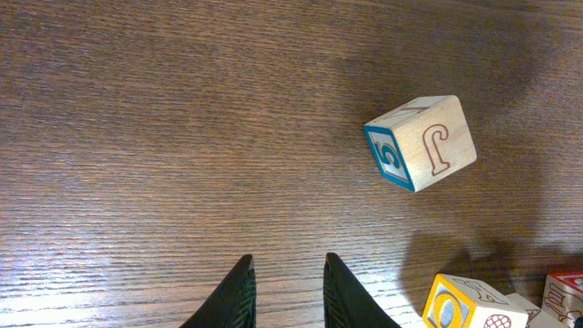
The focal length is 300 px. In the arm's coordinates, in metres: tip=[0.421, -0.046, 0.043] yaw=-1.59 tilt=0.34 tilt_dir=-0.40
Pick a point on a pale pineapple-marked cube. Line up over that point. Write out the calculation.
Pale pineapple-marked cube: at (537, 313)
Spot straight below the gripper: (276, 218)
Error right in the image ≈ 0.142 m
Error up in the image ≈ -0.054 m
Image right, in the arm's axes = (cos(yaw), sin(yaw)) = (cos(-1.59), sin(-1.59)) = (-0.019, -1.000)
Image up, in the arm's axes = (-sin(yaw), cos(yaw)) = (1.000, -0.019)
Move = error right · image right + error up · image up = 0.142 · (-0.019, -1.000) + (-0.054) · (1.000, -0.019) = (-0.057, -0.141) m
New position = tip + move = (0.421, -0.046) + (-0.057, -0.141) = (0.364, -0.187) m
Distance to move = √((-0.057)² + (-0.141)²) = 0.152 m
Lined up before moving (within 0.02 m)? 0.152 ≥ 0.02, so no
